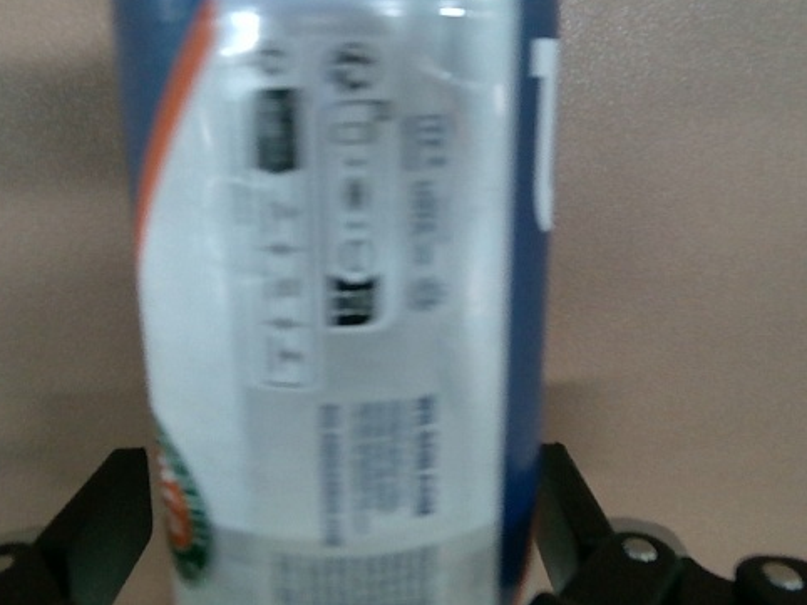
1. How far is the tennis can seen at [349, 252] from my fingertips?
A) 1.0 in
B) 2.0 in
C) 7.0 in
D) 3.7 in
D
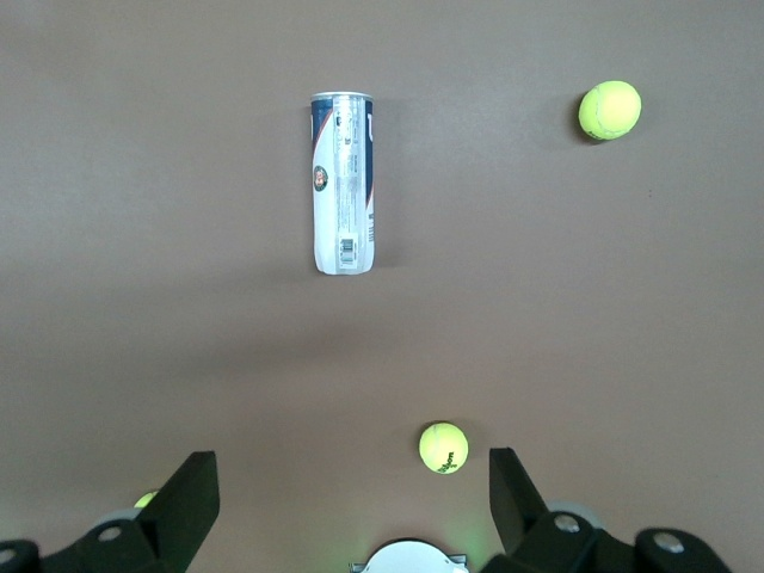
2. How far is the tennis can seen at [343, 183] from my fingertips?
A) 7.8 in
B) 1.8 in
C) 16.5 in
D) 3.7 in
C
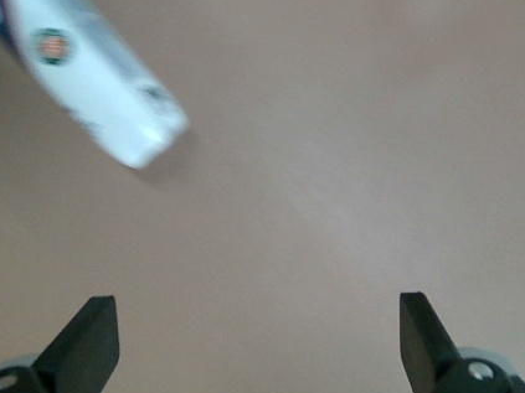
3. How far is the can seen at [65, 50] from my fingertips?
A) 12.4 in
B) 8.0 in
A
